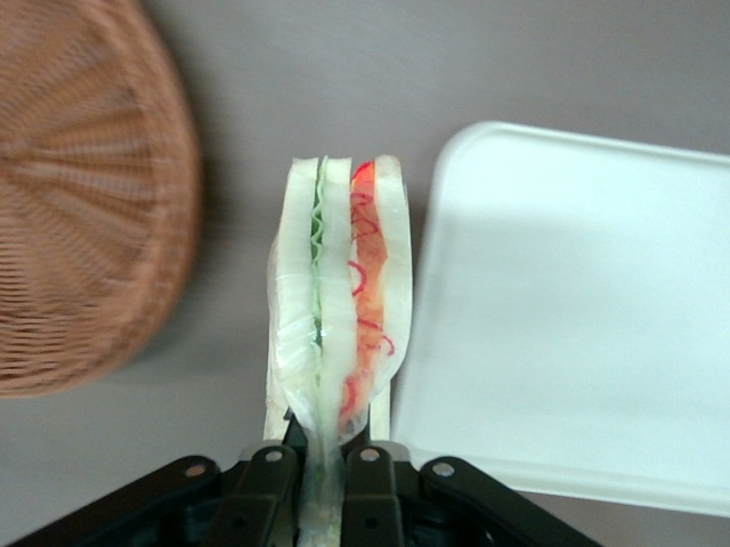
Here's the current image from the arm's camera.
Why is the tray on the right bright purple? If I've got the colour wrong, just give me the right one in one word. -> White
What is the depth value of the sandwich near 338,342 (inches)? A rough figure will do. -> 6
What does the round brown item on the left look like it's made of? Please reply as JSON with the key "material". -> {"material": "woven wicker or rattan"}
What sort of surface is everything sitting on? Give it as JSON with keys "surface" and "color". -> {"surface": "plain, smooth flat surface", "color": "grey"}
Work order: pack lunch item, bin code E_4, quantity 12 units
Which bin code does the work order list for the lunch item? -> Bin code E_4
